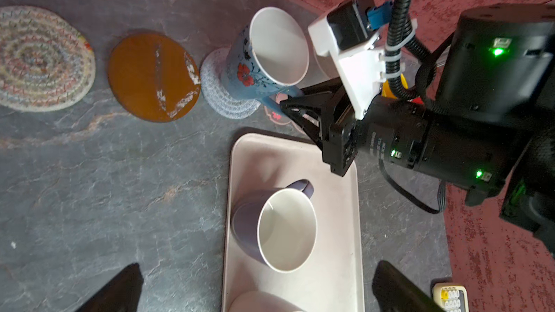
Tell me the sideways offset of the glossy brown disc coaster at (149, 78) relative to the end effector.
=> To be in line with the glossy brown disc coaster at (149, 78), the fingertips should slide 13.4 centimeters to the left.
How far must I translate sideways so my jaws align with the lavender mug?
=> Laterally, the lavender mug lies away from the gripper tips by 1.0 centimeters to the left.
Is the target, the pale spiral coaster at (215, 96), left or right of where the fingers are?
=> To center on the pale spiral coaster at (215, 96), the arm must translate left.
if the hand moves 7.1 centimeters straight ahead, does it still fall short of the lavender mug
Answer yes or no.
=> Yes
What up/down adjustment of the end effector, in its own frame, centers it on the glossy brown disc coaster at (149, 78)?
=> The TCP, moving up or down in the gripper's frame to center on the glossy brown disc coaster at (149, 78), needs to go 2.1 centimeters up.
